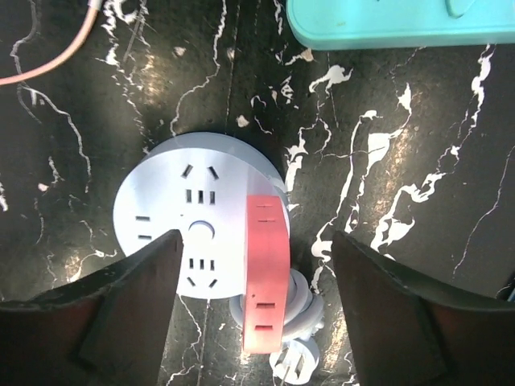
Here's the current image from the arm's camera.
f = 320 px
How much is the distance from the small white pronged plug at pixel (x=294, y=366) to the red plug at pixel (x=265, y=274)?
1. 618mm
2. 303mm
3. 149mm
3
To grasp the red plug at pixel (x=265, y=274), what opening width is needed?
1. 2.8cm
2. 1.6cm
2
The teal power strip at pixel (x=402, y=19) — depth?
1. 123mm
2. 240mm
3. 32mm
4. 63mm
1
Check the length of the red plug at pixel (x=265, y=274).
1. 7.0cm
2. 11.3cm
1
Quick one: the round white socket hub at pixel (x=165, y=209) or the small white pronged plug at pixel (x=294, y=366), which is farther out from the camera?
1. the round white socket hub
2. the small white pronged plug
2
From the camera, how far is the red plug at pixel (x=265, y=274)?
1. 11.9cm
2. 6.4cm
1
